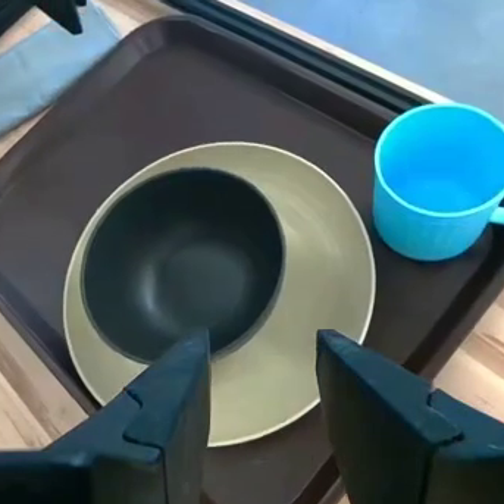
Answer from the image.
Before approaching the tray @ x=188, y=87, the arm must first move 51 millimeters to the left and 56 millimeters up.
Measured left/right from the fingertips, the dark bowl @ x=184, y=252 sits 46 millimeters to the left.
The Euclidean distance from the gripper fingertips to the blue cup is 312 millimeters.
The remaining forward travel before the fingers are even with the tray is 442 millimeters.
The distance separating the beige plate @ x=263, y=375 from the fingertips is 265 millimeters.
For the fingertips to be even with the dark bowl, the arm must advance 278 millimeters.
